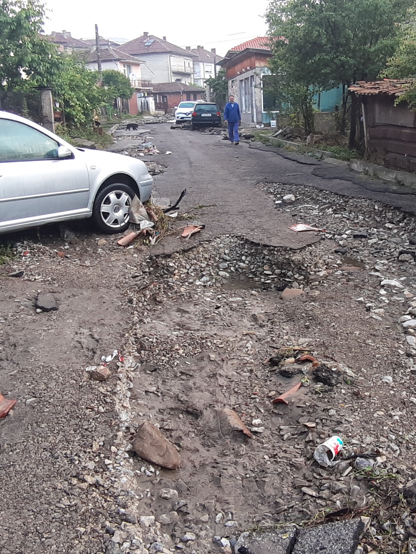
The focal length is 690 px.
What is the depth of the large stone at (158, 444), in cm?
368.4
